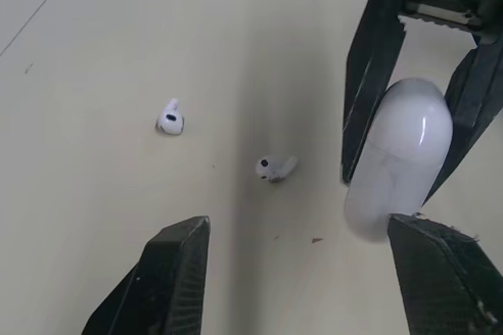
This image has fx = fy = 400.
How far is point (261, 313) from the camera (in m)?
0.185
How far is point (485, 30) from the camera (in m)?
0.123
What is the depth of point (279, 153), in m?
0.248
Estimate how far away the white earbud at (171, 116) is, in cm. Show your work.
Real size ≈ 1.4 cm
Edge pixels: (163, 110), (183, 124)
Size in the image = sqrt((183 - 163)^2 + (124 - 110)^2) = 24 px
Depth = focal length * real size / size in the image = 400 * 1.4 / 24 = 23.3 cm
